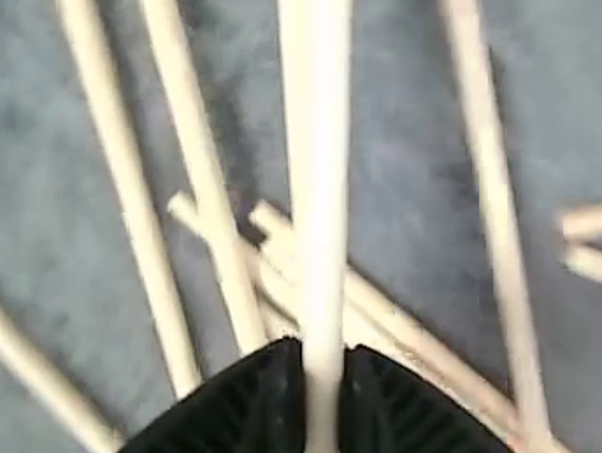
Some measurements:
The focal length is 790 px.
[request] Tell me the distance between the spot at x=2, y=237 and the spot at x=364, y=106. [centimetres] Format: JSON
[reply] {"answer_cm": 7.7}
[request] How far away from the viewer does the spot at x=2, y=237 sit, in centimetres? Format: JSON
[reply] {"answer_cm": 16.5}
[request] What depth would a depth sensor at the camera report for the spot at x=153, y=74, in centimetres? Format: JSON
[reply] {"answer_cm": 14.7}
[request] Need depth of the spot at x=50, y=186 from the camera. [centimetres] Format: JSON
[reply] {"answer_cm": 15.9}
